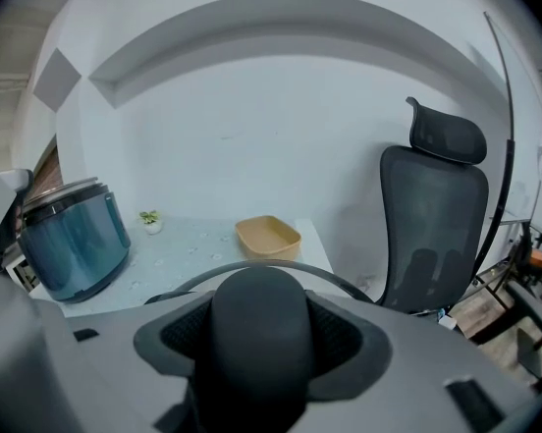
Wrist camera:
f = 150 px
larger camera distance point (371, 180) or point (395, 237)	point (371, 180)
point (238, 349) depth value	2.7 inches
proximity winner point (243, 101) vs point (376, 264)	point (243, 101)
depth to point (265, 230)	16.1 inches
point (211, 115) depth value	17.4 inches
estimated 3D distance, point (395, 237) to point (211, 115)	26.5 inches
